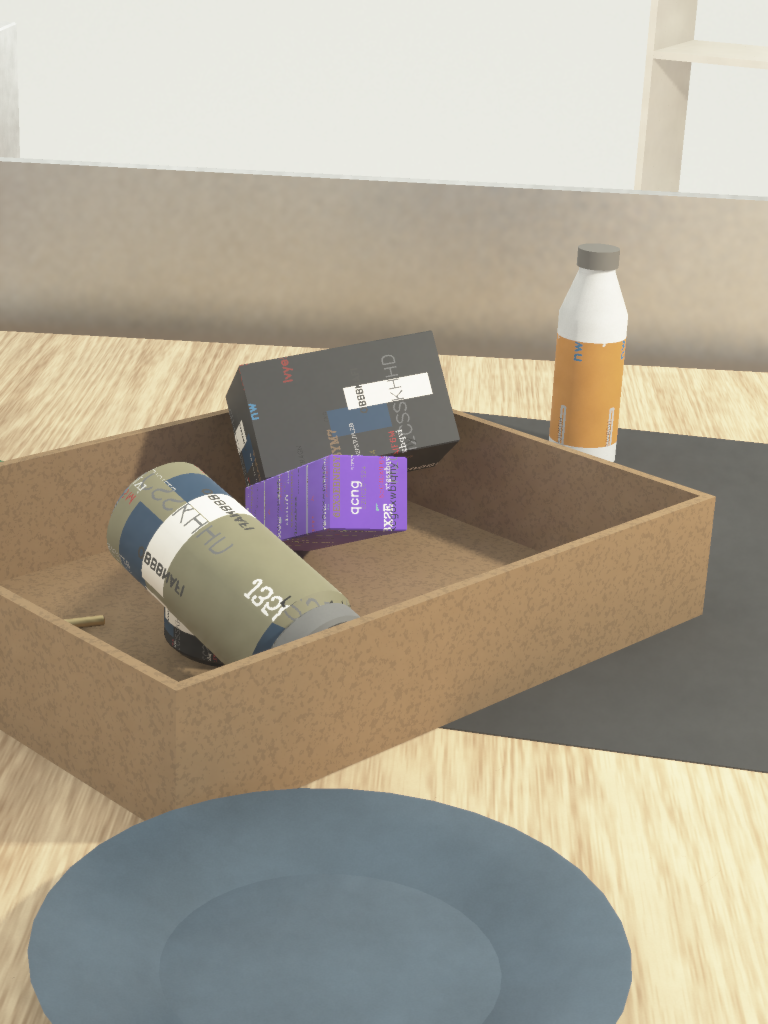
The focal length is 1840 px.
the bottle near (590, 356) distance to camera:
131.1cm
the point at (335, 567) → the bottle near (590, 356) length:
29.1cm
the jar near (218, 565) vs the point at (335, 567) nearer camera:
the jar near (218, 565)
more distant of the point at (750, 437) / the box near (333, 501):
the point at (750, 437)
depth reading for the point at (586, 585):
100.2cm
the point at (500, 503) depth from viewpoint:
118.7cm
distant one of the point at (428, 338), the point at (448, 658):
the point at (428, 338)
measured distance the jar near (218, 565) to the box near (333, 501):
8.0cm
